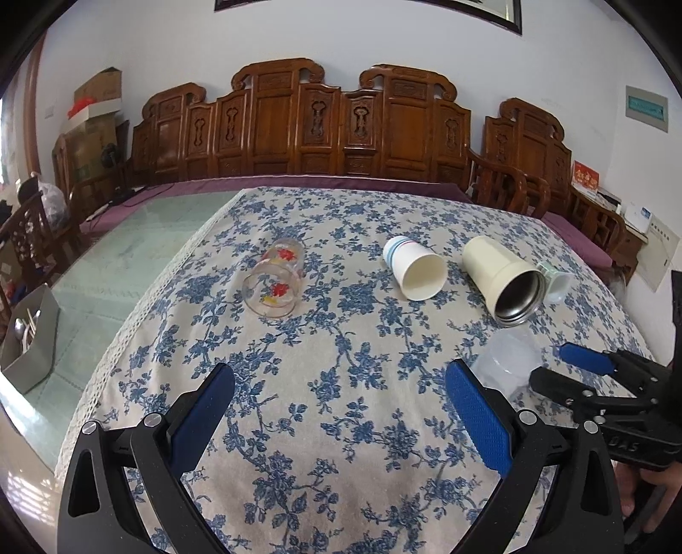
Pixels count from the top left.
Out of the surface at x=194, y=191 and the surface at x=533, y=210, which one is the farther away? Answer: surface at x=194, y=191
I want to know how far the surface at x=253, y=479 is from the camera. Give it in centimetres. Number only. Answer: 16
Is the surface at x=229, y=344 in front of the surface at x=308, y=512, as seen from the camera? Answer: No
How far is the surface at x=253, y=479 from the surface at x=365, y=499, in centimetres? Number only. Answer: 9
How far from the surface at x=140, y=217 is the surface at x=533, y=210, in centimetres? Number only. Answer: 143
